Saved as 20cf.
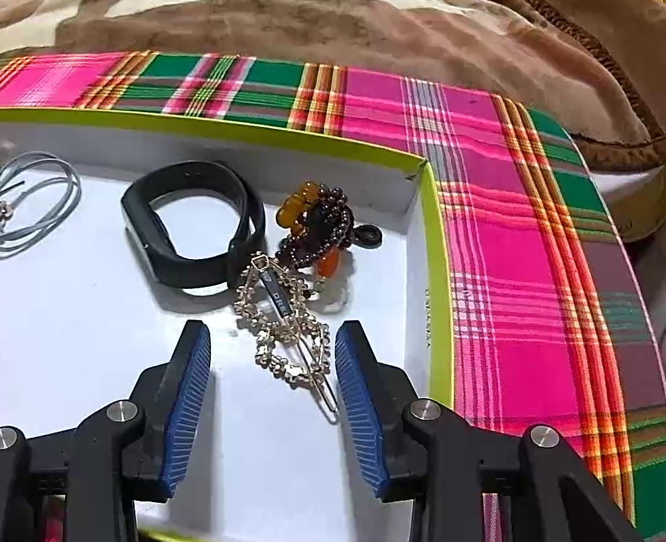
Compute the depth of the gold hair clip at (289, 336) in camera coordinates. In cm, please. Roughly 14.2 centimetres.
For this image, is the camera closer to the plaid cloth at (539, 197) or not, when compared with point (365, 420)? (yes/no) No.
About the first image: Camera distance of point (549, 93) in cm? Roughly 43.3 centimetres.
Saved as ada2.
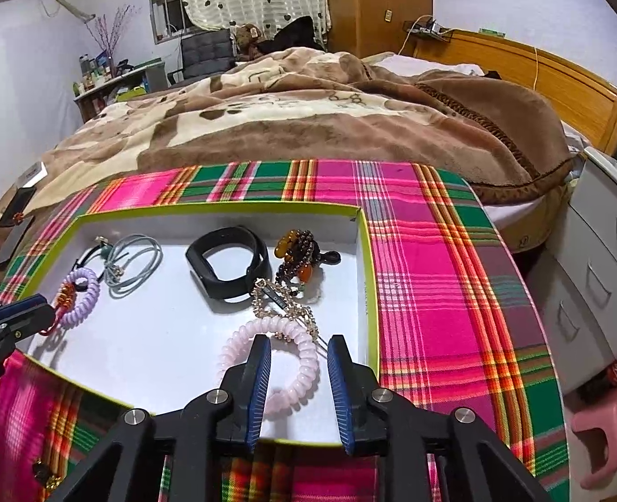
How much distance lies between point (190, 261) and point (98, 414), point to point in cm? Roughly 12.5 centimetres.
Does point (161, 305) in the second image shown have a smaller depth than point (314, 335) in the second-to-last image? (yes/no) No.
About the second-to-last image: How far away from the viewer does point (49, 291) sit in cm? Roughly 13.7 centimetres.
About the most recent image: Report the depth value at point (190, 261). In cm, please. Roughly 17.7 centimetres.
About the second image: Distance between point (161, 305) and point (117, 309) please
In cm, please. Roughly 4.2 centimetres.
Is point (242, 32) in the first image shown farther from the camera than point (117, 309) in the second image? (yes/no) Yes.
